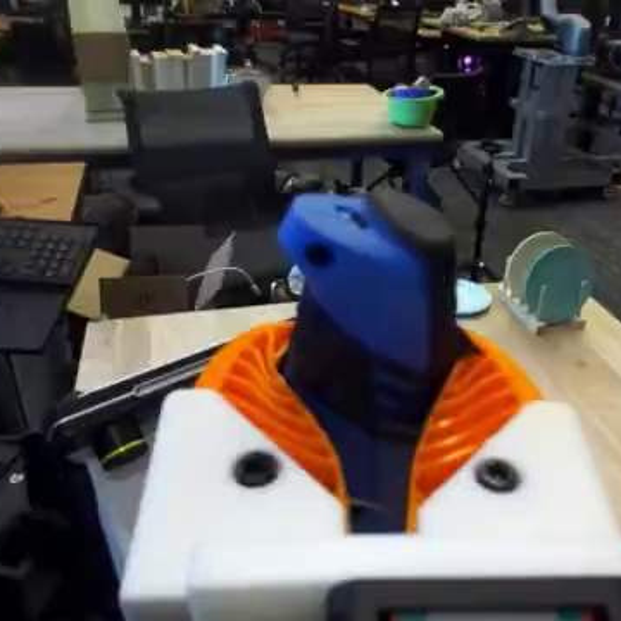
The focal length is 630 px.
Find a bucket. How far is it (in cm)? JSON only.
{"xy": [413, 111], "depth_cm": 247.0}
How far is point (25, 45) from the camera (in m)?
4.04
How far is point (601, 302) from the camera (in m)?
2.93
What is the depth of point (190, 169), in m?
2.11
